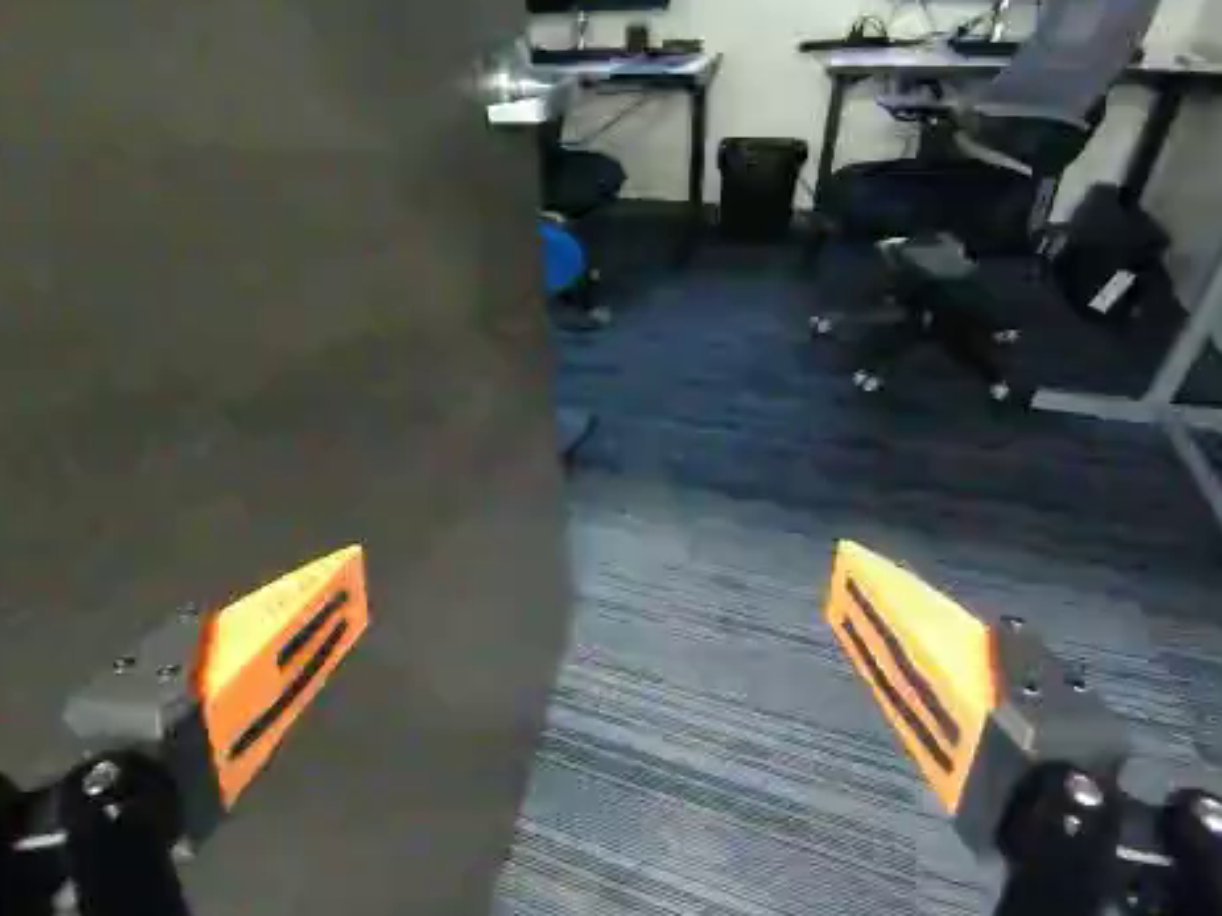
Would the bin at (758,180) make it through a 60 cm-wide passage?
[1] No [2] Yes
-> [2] Yes
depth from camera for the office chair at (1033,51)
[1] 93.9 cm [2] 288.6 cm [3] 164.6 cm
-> [3] 164.6 cm
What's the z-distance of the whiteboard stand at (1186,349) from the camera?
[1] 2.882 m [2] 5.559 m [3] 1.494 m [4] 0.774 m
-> [3] 1.494 m
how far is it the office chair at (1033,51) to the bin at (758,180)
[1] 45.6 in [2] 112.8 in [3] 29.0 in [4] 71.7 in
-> [1] 45.6 in
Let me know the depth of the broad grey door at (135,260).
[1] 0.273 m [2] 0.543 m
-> [1] 0.273 m
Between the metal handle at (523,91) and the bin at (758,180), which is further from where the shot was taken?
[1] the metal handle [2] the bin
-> [2] the bin
